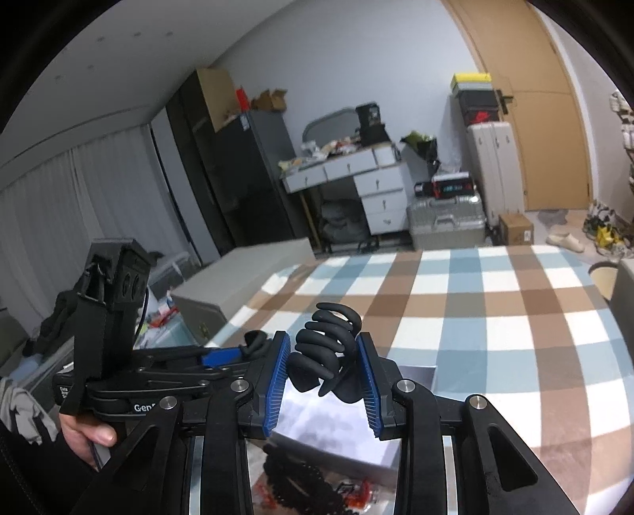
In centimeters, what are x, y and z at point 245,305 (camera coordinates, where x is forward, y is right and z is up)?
(54.7, -18.4, -7.1)

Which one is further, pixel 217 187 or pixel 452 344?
pixel 217 187

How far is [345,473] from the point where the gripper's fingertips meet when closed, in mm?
137

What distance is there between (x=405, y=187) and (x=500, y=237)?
2.376 feet

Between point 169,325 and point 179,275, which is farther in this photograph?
point 179,275

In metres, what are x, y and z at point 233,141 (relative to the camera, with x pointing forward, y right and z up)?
(1.865, -0.823, 1.212)

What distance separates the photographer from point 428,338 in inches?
11.52

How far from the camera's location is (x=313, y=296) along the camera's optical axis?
19.62 inches

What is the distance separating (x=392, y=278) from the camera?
46.2 centimetres

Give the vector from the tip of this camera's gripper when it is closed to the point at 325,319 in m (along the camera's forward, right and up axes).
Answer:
(-0.015, 0.000, 0.016)

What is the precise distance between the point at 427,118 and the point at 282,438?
2.099 metres

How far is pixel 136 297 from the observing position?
0.461 feet

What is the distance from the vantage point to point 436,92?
1350 millimetres

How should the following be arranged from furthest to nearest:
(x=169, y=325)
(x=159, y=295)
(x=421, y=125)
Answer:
(x=421, y=125) > (x=159, y=295) > (x=169, y=325)

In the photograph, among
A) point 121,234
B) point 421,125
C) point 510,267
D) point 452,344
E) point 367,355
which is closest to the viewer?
point 367,355

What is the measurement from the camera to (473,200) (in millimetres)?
1118

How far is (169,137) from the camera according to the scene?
224.2 cm

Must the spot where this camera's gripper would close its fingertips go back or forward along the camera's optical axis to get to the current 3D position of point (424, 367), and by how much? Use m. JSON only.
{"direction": "forward", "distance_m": 0.055}

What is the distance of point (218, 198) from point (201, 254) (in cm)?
102.2

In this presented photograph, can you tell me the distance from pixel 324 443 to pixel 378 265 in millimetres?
396

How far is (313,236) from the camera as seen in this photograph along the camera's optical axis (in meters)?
2.220

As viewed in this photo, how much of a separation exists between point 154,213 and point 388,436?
3.497 meters

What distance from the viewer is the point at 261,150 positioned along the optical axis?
5.936ft

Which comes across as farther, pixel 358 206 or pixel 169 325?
pixel 358 206

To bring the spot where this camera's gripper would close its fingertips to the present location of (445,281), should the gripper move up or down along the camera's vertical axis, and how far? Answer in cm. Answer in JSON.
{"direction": "up", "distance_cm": 2.7}

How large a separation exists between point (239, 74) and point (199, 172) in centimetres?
125.1

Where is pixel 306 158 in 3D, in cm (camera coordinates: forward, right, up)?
(187.6, -14.4, 97.6)
